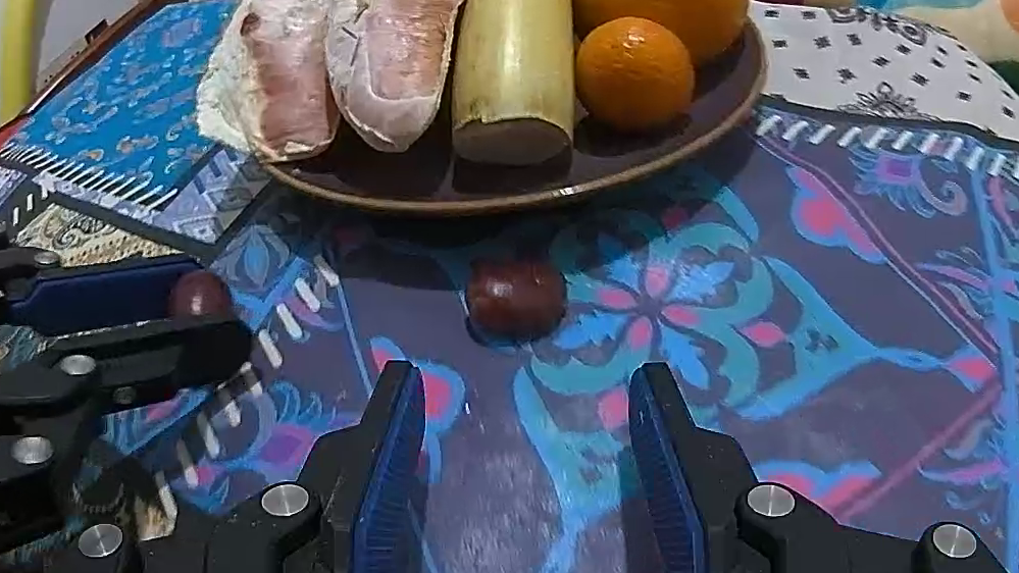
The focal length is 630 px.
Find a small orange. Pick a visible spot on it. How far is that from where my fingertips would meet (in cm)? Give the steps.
Where the fingertips would meet: pixel (526, 404), depth ≈ 12.9 cm
Small orange: pixel (633, 72), depth ≈ 17.8 cm
Ahead = object depth - fingertip depth = 17.8 - 12.9 = 4.9 cm
Right of the fingertips ≈ 3.2 cm
Down from the fingertips ≈ -8.2 cm
Distance = sqrt(ahead^2 + right^2 + down^2) = sqrt(4.9^2 + 3.2^2 + (-8.2)^2) = 10.1 cm
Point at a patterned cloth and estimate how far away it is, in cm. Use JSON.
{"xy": [794, 330], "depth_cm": 14.8}
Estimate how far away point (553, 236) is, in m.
0.179
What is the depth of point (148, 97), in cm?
28.7
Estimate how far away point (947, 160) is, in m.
0.180
